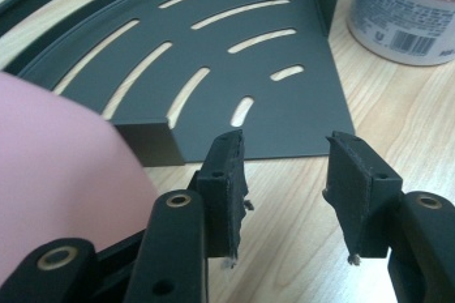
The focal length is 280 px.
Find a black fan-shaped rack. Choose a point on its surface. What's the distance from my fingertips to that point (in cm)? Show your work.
Where the fingertips would meet: at (285, 165), depth ≈ 11.4 cm
Black fan-shaped rack: at (245, 62), depth ≈ 20.0 cm
Forward = object depth - fingertip depth = 20.0 - 11.4 = 8.6 cm
Right of the fingertips ≈ -2.0 cm
Down from the fingertips ≈ -6.7 cm
Total distance = √(forward² + right² + down²) = √(8.6² + (-2.0)² + (-6.7)²) = 11.1 cm
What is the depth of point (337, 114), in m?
0.177
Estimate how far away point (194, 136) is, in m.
0.167
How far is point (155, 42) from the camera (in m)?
0.210
